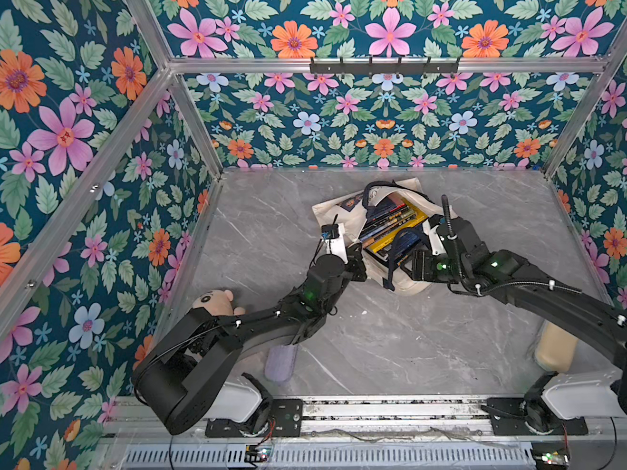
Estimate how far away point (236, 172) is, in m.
1.250
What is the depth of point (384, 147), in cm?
119.5
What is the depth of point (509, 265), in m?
0.592
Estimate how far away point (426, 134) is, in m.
1.159
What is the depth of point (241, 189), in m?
1.180
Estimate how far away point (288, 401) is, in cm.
77.3
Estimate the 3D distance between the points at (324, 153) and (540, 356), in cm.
86.2
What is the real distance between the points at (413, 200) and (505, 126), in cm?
49.9
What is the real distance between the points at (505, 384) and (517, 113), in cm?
77.3
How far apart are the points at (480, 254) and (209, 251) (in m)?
0.775
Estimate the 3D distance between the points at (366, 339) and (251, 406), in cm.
31.7
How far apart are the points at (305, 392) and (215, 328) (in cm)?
41.7
